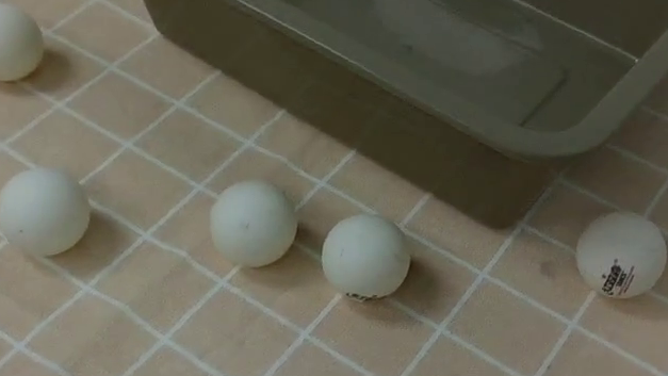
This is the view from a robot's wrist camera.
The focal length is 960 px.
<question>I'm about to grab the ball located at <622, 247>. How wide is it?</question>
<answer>About 39 millimetres across.</answer>
